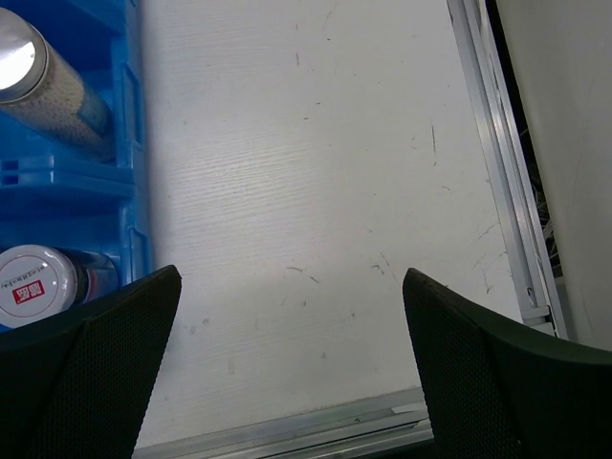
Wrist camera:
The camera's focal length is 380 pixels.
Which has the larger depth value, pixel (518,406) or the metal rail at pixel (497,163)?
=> The metal rail at pixel (497,163)
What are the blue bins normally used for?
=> Storing and sorting items
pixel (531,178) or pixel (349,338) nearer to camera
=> Pixel (349,338)
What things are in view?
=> Blue plastic bins, lidded containers, a white surface, metal rails and two dark gripper fingers.
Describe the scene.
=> A scuffed white surface is seen from above, edged by metal rails along the right and bottom. On the left, blue plastic bins hold containers with round lids. Two dark gripper fingers reach in from the lower corners.
